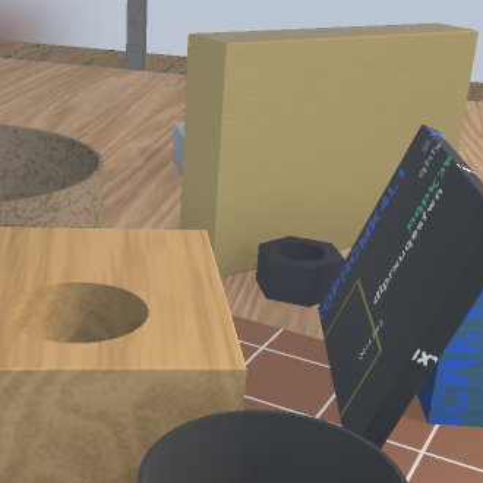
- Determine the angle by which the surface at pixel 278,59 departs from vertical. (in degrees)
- 0°
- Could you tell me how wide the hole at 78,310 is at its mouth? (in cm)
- 4 centimeters
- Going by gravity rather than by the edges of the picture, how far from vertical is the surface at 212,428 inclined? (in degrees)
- 0°
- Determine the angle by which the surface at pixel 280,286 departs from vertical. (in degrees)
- 0°
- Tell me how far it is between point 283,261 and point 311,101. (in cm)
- 7 centimeters
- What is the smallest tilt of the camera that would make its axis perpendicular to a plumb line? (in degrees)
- 21°
